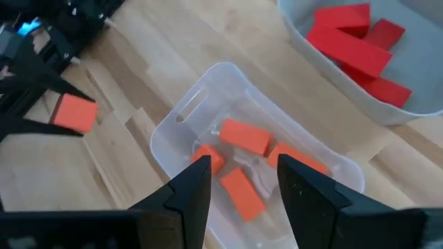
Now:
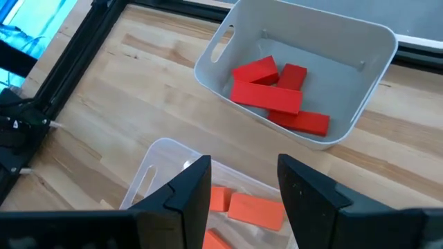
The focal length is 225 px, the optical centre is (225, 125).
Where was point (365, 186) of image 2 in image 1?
[421, 176]
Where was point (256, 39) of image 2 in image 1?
out of view
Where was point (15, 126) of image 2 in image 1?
[73, 13]
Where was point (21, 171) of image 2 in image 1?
[72, 60]
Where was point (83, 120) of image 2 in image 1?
[137, 25]
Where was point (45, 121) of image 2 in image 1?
[101, 15]
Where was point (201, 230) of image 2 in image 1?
on the gripper
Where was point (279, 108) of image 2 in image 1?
[358, 66]
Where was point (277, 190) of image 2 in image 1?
[321, 150]
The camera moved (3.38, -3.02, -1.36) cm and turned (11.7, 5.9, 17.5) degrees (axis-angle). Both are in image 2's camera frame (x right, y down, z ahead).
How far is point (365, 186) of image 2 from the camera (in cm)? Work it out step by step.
In image 1: (421, 176)
Lens distortion: small
Without the rotation = (421, 176) rotated by (-11.7, -5.9, -17.5) degrees = (403, 163)
Shift in x = 403 - 365 = 38 px
Pixels from centre = 403 - 225 = 178 px
Depth = (focal length × move right - pixels from centre × move ahead) / shift = (225 × 3.38 - 178 × (-1.36)) / 38 = (760.5 - (-242.08)) / 38 = 1002.58 / 38 = 26.4 cm
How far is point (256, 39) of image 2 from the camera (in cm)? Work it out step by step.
In image 1: out of view, so can't triangulate
Depth by eye ≈ 36.1 cm
